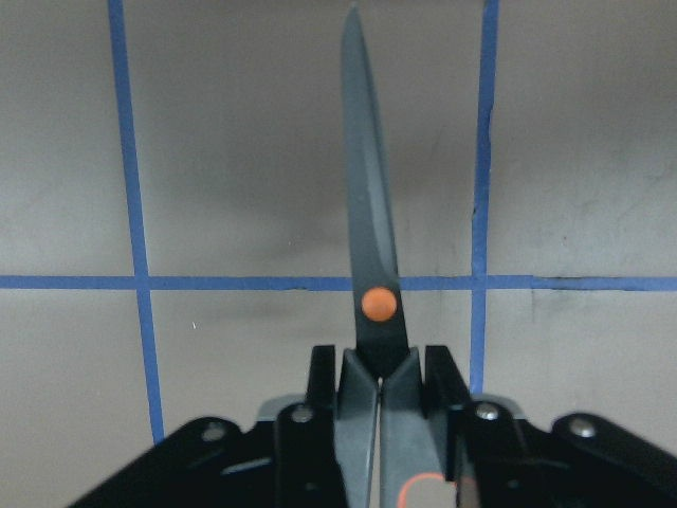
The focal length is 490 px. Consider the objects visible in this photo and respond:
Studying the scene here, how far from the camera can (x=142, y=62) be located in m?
0.33

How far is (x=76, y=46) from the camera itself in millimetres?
328

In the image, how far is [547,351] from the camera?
34.4cm

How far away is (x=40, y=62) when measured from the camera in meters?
0.33

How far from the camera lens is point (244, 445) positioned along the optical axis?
10.2cm

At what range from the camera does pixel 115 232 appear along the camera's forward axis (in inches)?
13.58

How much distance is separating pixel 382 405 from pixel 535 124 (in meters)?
0.25

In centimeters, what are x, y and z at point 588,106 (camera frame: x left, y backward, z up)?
(-16.1, -32.0, 9.6)

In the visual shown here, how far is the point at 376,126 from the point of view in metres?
0.15

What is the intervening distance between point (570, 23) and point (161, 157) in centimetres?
28.4

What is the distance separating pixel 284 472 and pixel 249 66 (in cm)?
29.3

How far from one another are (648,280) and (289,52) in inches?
11.36

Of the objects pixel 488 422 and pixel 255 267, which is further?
pixel 255 267

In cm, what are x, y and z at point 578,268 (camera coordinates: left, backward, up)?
(-16.1, -33.5, -1.0)

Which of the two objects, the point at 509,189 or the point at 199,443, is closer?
the point at 199,443

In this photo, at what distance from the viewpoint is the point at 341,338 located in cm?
34.8

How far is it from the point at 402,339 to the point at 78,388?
0.32 metres

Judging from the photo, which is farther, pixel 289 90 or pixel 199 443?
pixel 289 90

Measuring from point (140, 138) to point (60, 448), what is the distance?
243mm

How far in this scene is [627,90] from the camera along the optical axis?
318mm

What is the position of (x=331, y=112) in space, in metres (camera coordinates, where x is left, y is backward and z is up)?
(0.008, -0.327, 0.094)

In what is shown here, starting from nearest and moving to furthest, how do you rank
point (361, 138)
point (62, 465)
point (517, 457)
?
1. point (517, 457)
2. point (361, 138)
3. point (62, 465)

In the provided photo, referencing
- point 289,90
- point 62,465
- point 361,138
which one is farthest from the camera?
point 62,465
